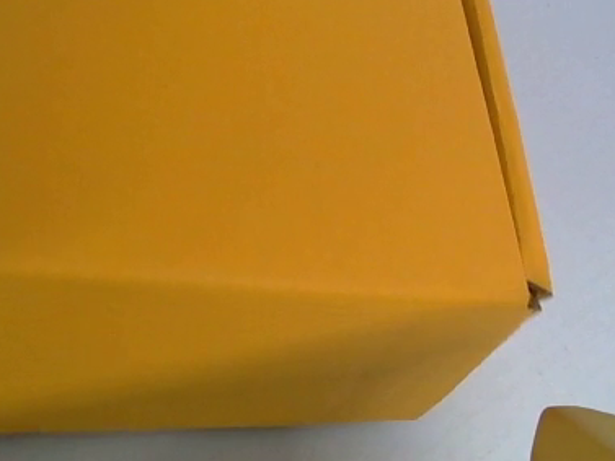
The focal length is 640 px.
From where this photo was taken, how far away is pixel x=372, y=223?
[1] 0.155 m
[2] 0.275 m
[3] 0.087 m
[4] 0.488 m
3
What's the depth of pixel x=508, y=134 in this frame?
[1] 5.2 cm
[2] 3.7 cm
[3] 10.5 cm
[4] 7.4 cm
3
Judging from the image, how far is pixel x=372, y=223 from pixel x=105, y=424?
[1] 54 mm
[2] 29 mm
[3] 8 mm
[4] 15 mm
1
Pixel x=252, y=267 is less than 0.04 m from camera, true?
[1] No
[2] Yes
1
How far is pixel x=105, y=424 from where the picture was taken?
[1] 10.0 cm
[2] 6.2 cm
1
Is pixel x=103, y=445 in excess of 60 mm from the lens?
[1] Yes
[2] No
1
